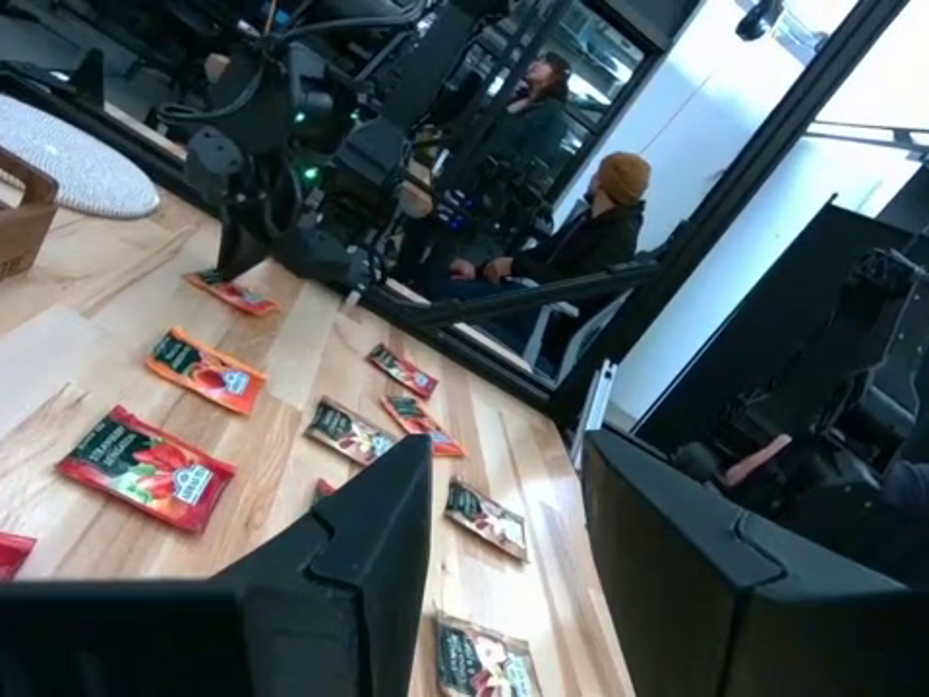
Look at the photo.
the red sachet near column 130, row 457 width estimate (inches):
2.9
